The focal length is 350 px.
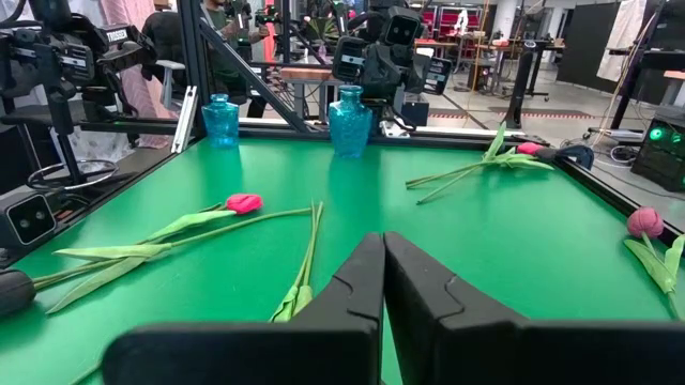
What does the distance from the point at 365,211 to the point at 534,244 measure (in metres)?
0.213

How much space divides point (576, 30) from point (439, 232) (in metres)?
5.977

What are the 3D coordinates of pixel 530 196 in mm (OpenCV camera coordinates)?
(296, 11, 542)

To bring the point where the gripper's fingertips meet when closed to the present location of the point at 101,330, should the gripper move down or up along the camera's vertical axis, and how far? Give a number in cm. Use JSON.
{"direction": "down", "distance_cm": 9.8}

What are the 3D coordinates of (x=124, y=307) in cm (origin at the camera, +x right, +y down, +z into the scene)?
(-19.3, 10.5, 30.8)

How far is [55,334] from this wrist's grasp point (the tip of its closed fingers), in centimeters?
31.1

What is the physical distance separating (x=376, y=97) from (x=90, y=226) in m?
0.516

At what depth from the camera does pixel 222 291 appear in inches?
12.95

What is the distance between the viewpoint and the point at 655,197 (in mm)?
2580

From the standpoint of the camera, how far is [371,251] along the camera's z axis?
90mm

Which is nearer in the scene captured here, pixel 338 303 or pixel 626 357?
pixel 626 357

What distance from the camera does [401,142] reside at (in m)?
0.738

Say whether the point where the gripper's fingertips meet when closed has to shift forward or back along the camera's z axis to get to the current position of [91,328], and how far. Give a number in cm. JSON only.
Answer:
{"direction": "forward", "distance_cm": 17.7}

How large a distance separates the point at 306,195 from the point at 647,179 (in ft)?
11.800

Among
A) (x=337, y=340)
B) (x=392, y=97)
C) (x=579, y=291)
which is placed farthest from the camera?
(x=392, y=97)

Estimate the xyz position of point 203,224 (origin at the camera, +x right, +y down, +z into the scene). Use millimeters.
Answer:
(-171, 43, 435)

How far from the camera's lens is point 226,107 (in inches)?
26.41

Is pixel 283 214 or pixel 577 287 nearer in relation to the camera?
pixel 577 287

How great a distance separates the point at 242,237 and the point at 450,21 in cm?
537.7

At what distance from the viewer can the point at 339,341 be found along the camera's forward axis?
1.37 inches

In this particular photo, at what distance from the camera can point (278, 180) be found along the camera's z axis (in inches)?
22.12

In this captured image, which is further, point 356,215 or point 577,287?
point 356,215

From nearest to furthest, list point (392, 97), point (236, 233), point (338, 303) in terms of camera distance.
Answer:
point (338, 303), point (236, 233), point (392, 97)

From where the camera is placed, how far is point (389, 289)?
0.092 m

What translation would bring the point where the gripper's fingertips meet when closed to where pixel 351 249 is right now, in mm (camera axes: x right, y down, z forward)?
(2, 50, 288)

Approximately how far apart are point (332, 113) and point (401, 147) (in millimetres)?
182

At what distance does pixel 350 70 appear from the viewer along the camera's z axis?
0.545 metres
